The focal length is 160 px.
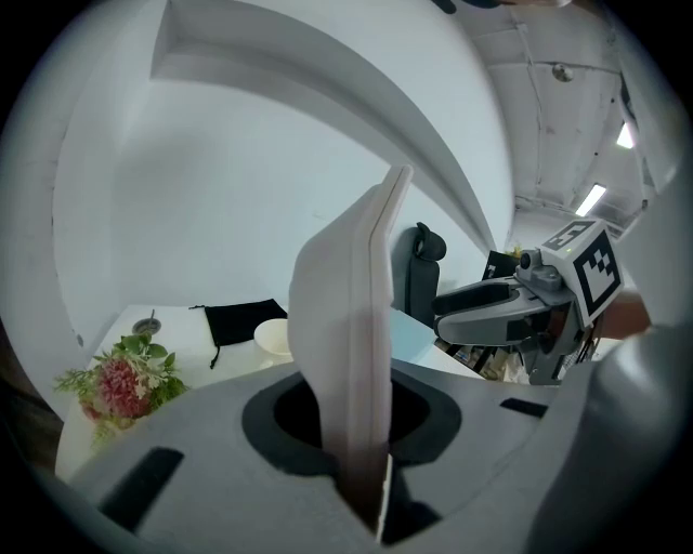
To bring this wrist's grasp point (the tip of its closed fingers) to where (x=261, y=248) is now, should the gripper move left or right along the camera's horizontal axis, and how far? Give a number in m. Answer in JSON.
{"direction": "left", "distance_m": 0.247}

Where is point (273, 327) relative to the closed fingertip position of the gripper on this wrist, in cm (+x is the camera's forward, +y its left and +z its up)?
(13.5, 12.7, -3.2)

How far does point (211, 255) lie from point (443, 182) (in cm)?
115.8

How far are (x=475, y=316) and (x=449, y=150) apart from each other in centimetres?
76.7

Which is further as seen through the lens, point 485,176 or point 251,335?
point 485,176

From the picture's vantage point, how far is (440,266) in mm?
1134

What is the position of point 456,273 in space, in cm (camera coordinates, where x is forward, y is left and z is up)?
(142.8, -106.8, 1.5)

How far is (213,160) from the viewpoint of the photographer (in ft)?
0.91

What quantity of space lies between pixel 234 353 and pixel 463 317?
1.183 ft

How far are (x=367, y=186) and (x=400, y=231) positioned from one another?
28.1cm

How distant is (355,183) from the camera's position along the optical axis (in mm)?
529

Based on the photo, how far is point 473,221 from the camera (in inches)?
51.97

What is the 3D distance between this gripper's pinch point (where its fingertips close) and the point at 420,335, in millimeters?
336

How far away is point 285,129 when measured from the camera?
342 millimetres

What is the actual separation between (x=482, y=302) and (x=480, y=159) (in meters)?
1.16

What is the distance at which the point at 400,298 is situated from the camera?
3.057 ft

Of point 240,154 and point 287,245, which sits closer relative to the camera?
point 240,154

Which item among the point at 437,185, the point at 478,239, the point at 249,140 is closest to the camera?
the point at 249,140

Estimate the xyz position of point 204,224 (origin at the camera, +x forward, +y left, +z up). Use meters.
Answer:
(0.318, 0.352, 0.124)

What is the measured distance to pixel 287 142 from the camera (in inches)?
14.21

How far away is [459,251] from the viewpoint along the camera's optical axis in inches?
51.94

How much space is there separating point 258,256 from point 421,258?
0.67 metres

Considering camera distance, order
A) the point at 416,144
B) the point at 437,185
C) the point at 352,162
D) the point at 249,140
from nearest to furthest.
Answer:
1. the point at 249,140
2. the point at 352,162
3. the point at 416,144
4. the point at 437,185

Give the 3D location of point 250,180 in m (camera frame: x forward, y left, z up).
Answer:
(0.349, 0.247, 0.243)

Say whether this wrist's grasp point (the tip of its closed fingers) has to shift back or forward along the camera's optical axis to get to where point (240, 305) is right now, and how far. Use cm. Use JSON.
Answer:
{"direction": "forward", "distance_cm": 29.0}

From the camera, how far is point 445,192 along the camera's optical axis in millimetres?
882

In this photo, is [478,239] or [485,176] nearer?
[485,176]
